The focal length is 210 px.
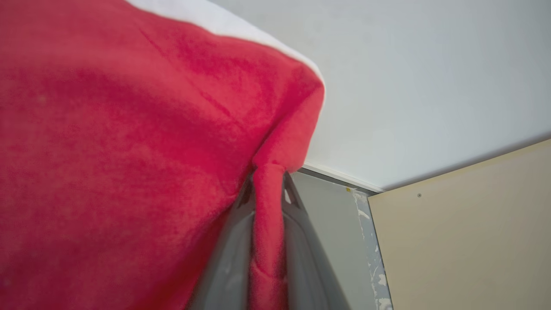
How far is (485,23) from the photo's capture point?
28.1 cm

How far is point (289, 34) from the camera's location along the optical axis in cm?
29.9

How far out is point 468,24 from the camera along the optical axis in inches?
11.14

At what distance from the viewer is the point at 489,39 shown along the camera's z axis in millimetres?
290

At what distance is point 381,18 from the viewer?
11.38 inches

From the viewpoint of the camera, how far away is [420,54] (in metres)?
0.319

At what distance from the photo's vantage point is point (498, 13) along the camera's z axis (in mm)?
279

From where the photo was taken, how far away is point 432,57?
32.2 cm
